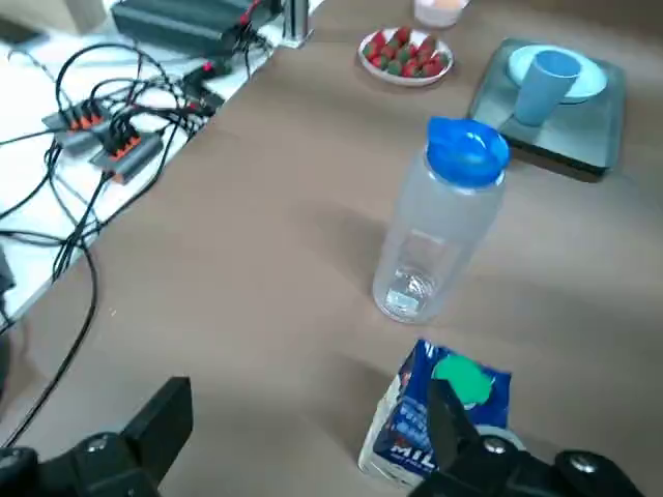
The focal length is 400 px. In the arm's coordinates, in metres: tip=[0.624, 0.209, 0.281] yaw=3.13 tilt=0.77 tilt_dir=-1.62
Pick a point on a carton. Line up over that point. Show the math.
Carton: pixel (410, 416)
Where the gripper would land: (316, 483)
Offset right in the image: about 0.061 m
Offset up in the image: about 0.018 m
Image right, in the arm's axes = (cos(yaw), sin(yaw)) = (cos(3.13), sin(3.13)) = (-1.000, 0.012)
Image up, in the arm's axes = (-sin(yaw), cos(yaw)) = (-0.012, -1.000)
Move = offset right * image right + offset up * image up = 0.061 * (-1.000, 0.012) + 0.018 * (-0.012, -1.000) = (-0.061, -0.017) m
Target = tip + move = (0.624, 0.209) + (-0.061, -0.017) = (0.563, 0.192) m
Distance to move = sqrt((-0.061)^2 + (-0.017)^2) = 0.063 m
Already lined up (within 0.02 m)? 0.063 >= 0.02, so no
